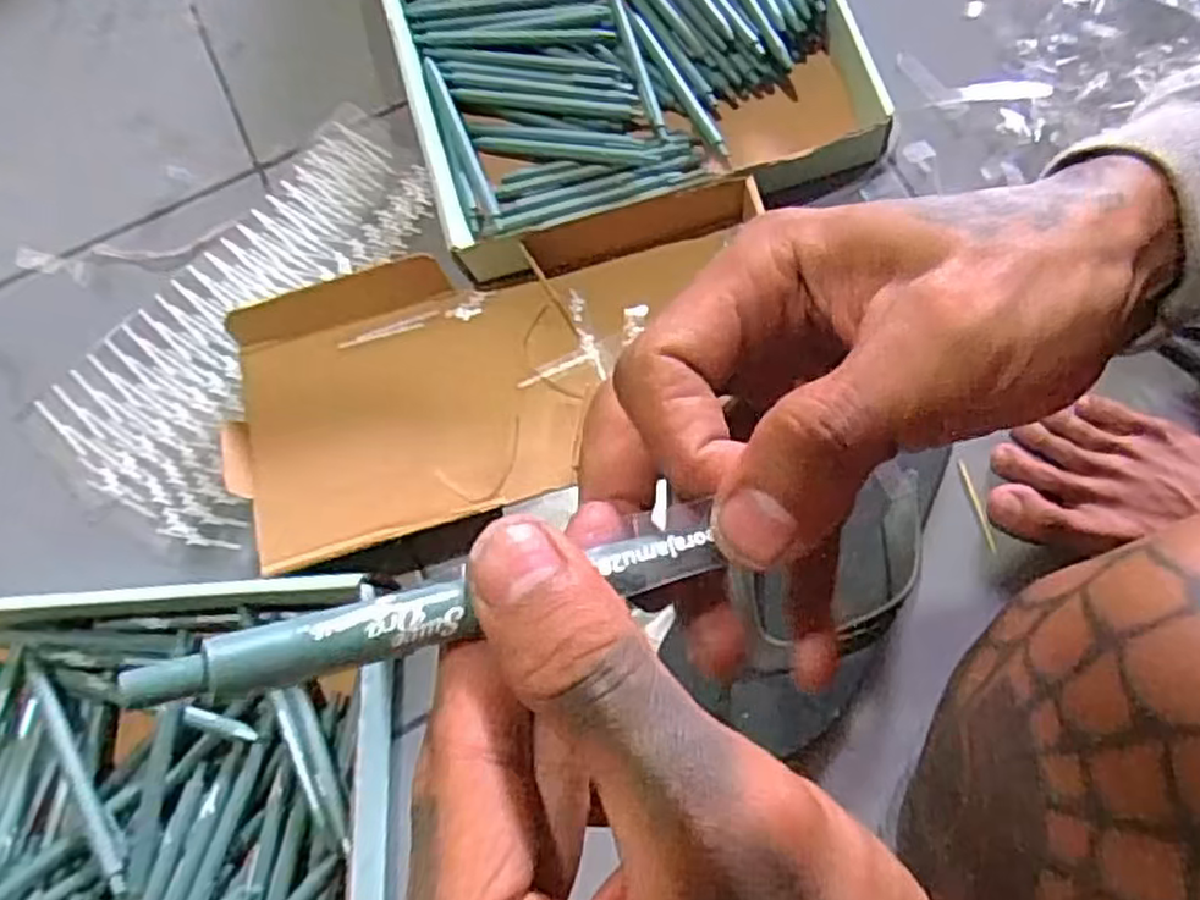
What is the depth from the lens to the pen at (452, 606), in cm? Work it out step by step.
Opposite edges: (115, 698), (716, 545)
Real size parallel to the image plane ≈ 11.2 cm
Apparent size = √((716 - 115)² + (698 - 545)²) = 620 px
Focal length ≈ 890 px
Depth = focal length · real size / apparent size = 890 · 11.2 / 620 = 16.1 cm
